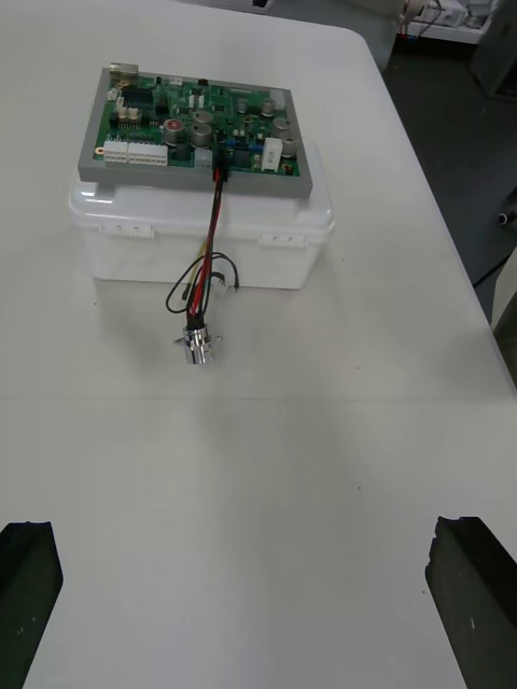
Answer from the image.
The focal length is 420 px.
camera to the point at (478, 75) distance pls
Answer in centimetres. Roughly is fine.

It's about 248 cm away.

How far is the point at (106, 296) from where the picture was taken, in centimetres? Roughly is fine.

It's about 44 cm away.

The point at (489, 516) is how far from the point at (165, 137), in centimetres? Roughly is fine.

~44 cm

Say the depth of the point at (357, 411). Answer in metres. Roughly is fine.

Its depth is about 0.42 m.

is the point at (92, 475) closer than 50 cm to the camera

Yes

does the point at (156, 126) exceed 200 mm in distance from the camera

Yes

